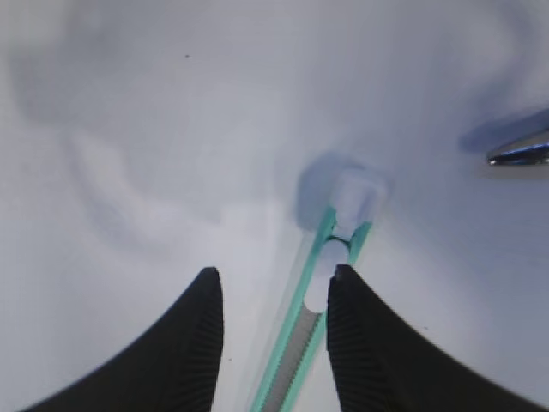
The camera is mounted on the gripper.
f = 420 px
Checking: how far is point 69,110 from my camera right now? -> 6.1 in.
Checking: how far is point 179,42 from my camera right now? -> 5.4 in.
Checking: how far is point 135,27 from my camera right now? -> 5.5 in.
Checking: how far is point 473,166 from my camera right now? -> 5.1 in.
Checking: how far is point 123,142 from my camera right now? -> 6.1 in.
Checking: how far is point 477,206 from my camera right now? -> 5.2 in.
